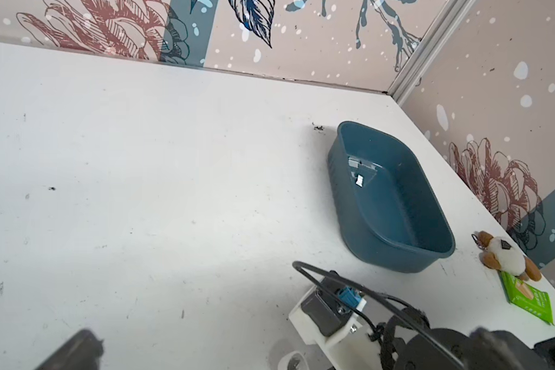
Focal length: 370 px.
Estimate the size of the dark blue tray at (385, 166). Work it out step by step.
Real size ~ 25.2 cm
Opposite edges: (345, 121), (413, 272)
Size in the image = sqrt((413 - 345)**2 + (272 - 121)**2) = 166 px
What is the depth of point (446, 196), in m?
0.740
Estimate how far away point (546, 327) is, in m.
0.579
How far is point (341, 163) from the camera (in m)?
0.576
